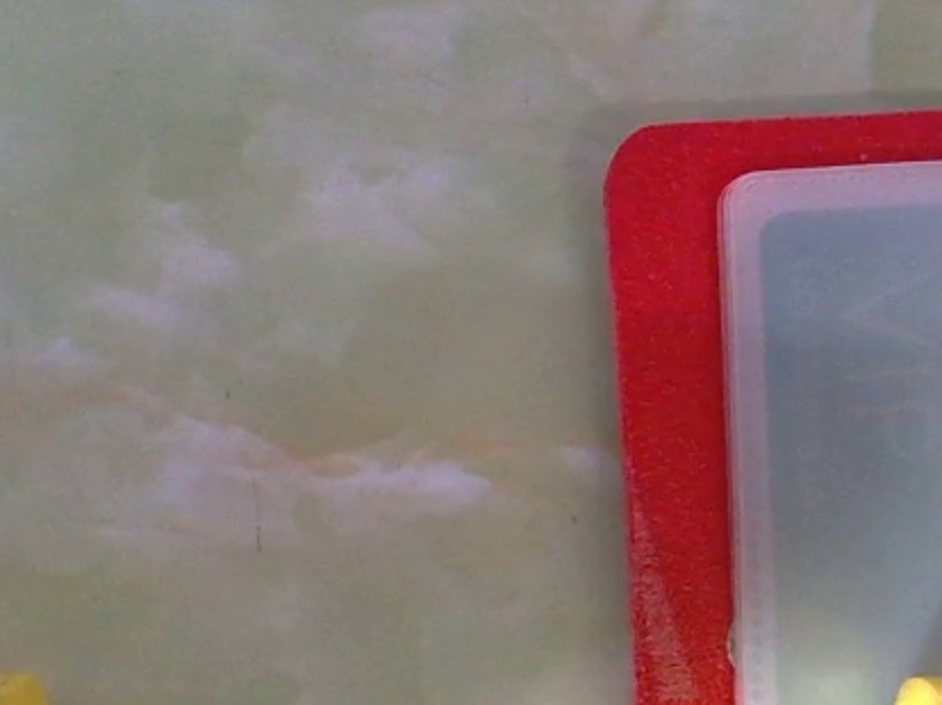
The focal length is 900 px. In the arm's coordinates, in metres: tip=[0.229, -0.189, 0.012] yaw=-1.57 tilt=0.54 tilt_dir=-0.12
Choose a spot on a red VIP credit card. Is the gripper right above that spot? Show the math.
Red VIP credit card: at (672, 178)
Going straight down, the gripper lands at: (466, 662)
Error right in the image ~ 0.021 m
Error up in the image ~ 0.052 m
Image right, in the arm's axes = (cos(yaw), sin(yaw)) = (cos(-1.57), sin(-1.57)) = (0.001, -1.000)
Image up, in the arm's axes = (-sin(yaw), cos(yaw)) = (1.000, 0.001)
Move = error right * image right + error up * image up = 0.021 * (0.001, -1.000) + 0.052 * (1.000, 0.001) = (0.052, -0.021) m
Goal = tip + move = (0.229, -0.189) + (0.052, -0.021) = (0.281, -0.210) m
Length of the move = sqrt(0.052**2 + (-0.021)**2) = 0.056 m
Lined up (within 0.02 m)? 0.056 >= 0.02, so no
